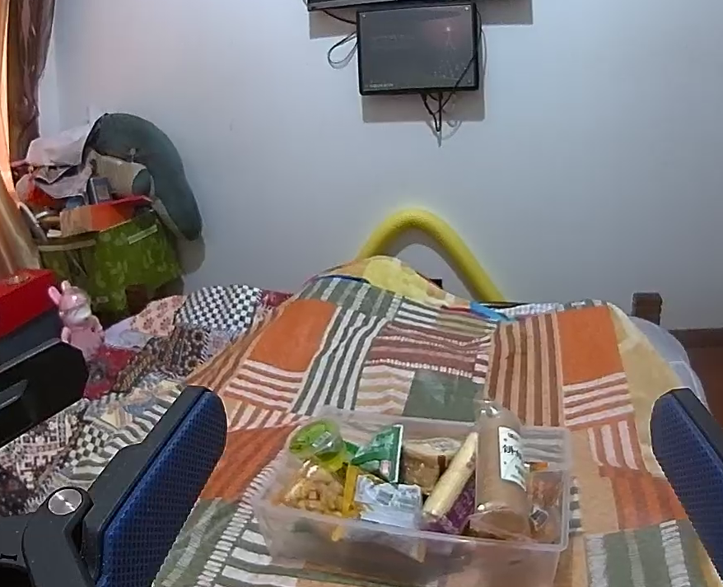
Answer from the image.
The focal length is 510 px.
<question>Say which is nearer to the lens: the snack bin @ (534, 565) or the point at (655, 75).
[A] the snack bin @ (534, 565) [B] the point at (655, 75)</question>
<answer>[A] the snack bin @ (534, 565)</answer>
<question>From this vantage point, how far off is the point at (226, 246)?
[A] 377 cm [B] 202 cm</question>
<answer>[B] 202 cm</answer>
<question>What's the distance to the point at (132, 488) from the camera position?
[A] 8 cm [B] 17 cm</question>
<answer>[A] 8 cm</answer>
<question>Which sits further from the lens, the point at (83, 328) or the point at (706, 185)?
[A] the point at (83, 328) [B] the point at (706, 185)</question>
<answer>[B] the point at (706, 185)</answer>
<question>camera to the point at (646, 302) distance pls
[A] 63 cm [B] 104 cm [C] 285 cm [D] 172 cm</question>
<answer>[B] 104 cm</answer>
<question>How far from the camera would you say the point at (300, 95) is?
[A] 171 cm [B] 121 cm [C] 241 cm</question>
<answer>[A] 171 cm</answer>
